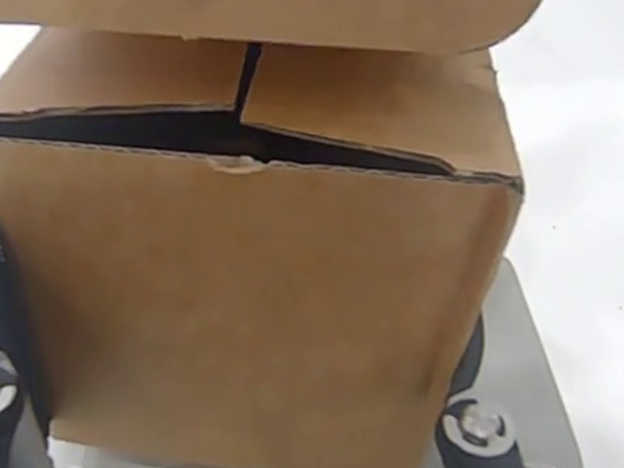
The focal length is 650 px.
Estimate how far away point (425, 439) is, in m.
0.116
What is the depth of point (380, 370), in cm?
10.7
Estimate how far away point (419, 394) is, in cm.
10.9
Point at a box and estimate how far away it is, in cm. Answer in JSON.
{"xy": [254, 252], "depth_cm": 9.6}
